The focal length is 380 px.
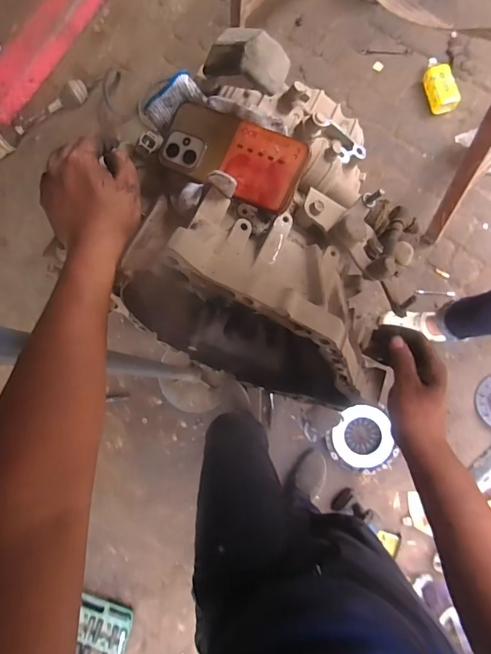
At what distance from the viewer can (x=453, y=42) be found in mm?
1431

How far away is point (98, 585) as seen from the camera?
1.37 meters

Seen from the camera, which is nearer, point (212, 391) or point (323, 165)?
point (323, 165)

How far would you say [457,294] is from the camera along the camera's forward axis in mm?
1433

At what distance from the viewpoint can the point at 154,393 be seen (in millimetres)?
1458

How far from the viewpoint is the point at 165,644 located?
1303 millimetres

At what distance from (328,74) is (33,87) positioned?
126.7cm

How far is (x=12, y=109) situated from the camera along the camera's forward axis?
65.12 inches

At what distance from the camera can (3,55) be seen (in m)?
1.66

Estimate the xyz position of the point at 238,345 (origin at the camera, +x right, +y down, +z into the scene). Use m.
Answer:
(-0.011, 0.030, 0.617)

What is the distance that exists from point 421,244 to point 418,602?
1.21 meters

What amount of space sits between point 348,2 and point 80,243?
176.6cm

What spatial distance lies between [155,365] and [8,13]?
5.686ft

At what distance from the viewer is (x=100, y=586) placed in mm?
1374

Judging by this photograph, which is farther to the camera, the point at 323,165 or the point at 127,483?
the point at 127,483

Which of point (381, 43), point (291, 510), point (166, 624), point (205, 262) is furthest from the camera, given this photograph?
point (381, 43)

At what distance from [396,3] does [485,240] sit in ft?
2.77

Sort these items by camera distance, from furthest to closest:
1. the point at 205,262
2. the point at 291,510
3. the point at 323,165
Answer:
the point at 291,510, the point at 323,165, the point at 205,262

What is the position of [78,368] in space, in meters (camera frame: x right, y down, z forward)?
(-0.148, 0.037, 0.337)

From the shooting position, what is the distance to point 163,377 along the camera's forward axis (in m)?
1.46

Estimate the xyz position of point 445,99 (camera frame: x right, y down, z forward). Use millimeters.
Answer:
(739, -840, 1409)

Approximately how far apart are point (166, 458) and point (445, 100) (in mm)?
1686

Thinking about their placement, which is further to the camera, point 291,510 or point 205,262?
point 291,510
